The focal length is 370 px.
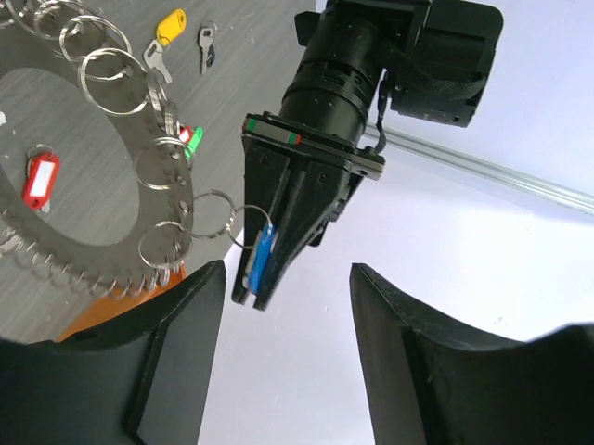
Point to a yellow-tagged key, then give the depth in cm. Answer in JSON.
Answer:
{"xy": [170, 24], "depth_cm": 36.0}

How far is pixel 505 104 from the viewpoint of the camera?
75.3 centimetres

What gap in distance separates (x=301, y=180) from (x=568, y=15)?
0.69 meters

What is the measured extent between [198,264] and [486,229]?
645 millimetres

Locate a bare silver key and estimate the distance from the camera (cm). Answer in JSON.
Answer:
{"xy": [205, 46], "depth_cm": 42.5}

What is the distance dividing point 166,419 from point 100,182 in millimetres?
332

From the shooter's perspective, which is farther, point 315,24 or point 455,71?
point 315,24

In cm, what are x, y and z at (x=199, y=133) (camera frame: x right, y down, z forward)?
(-12.4, -12.5, 48.5)

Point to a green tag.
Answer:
(194,142)

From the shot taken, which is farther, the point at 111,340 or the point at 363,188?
the point at 363,188

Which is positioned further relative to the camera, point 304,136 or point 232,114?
point 232,114

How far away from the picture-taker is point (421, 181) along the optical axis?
2.948 ft

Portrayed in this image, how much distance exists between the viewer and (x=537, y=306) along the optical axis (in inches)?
29.39

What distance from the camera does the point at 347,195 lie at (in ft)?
0.77

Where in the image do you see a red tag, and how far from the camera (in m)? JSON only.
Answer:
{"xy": [42, 179], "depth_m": 0.292}

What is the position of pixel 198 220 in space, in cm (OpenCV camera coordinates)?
(-15.0, -1.0, 58.4)

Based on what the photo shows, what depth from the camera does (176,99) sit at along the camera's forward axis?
0.42 meters

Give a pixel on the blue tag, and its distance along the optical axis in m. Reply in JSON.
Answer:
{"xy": [262, 259], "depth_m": 0.173}

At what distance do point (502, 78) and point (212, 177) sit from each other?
1.993ft

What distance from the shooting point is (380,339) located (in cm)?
10.3

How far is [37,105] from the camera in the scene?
271 millimetres

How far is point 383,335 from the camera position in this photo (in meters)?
0.10
